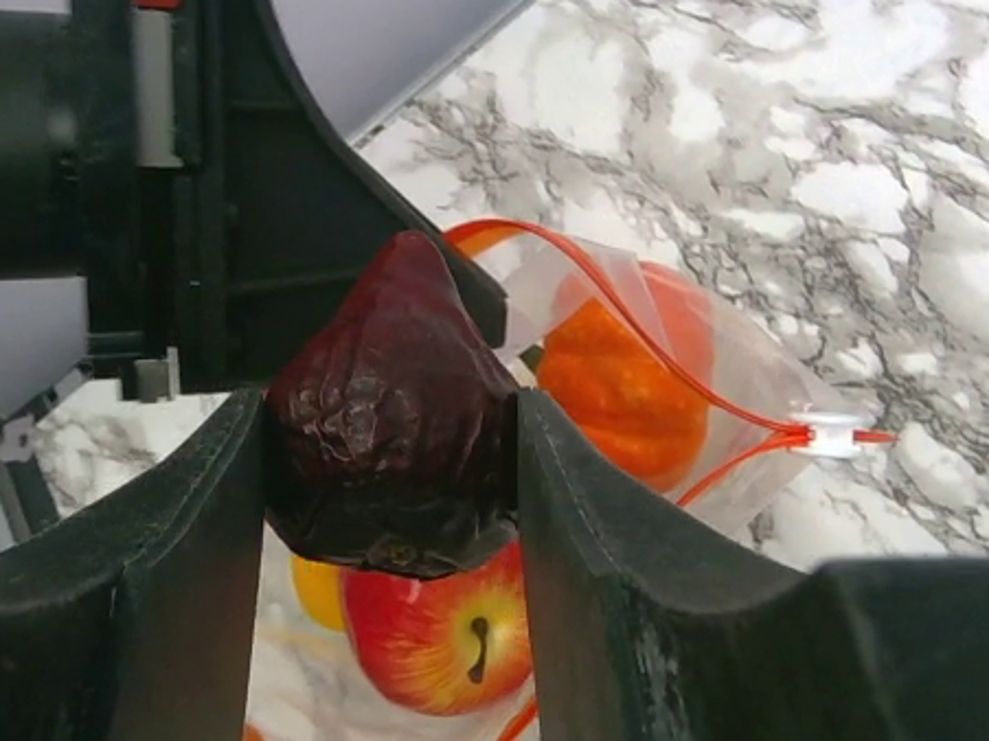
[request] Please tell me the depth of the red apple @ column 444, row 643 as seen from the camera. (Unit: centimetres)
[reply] The red apple @ column 444, row 643 sits about 25.5 cm away.
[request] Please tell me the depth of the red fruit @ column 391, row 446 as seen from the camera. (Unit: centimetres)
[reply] The red fruit @ column 391, row 446 sits about 13.1 cm away.
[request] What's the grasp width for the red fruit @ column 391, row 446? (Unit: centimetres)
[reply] I'd say 3.9 cm.
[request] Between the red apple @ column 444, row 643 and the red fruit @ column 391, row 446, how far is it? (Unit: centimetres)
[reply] Around 14.8 cm, point to point.
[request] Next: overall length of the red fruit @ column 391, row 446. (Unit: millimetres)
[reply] 59 mm.
